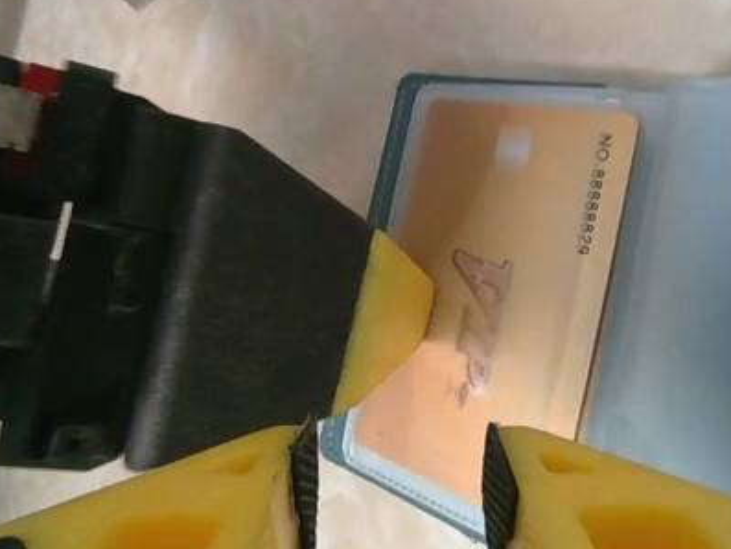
Operator: Ignoring left-right and up-down, how far ahead of the fingers along the approach axis is the orange card located at (516,273)?
Robot: 6.4 centimetres
Operator: If you want to line up with the orange card located at (516,273), is it a left or a right move?
Robot: right
